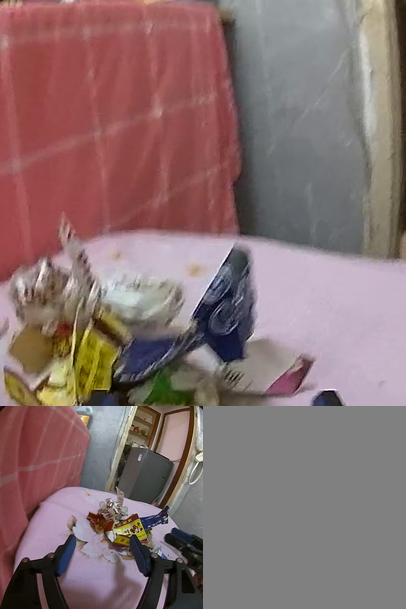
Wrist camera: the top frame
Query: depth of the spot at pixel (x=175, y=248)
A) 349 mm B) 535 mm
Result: A) 349 mm
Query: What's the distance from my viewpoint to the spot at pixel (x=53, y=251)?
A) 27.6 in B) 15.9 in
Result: B) 15.9 in
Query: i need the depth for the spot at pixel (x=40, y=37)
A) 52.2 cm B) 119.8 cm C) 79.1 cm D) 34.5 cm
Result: D) 34.5 cm
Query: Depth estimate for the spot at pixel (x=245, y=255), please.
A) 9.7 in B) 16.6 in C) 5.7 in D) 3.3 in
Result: C) 5.7 in
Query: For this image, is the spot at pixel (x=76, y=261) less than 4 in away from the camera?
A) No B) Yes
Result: A) No
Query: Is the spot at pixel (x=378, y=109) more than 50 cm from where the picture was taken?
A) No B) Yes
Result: B) Yes
